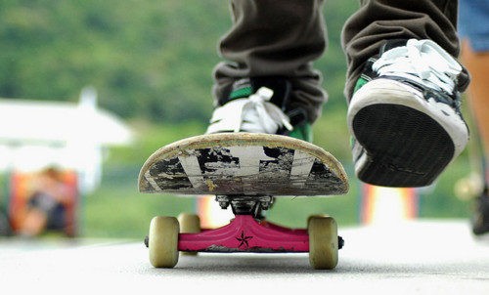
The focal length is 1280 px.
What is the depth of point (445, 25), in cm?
132.6
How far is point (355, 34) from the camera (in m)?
1.368
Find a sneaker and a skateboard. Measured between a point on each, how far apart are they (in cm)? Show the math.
Sneaker: at (406, 115), depth ≈ 121.9 cm
Skateboard: at (244, 193), depth ≈ 131.1 cm
Offset in the image plane ≈ 17.2 cm
Depth offset = 131.1 − 121.9 = 9.2 cm
Straight-line distance = √(offset in the image plane² + depth offset²) = √(17.2² + 9.2²) = 19.5 cm
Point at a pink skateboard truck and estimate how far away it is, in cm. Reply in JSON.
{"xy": [250, 236], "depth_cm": 128.6}
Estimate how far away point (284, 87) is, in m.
1.447
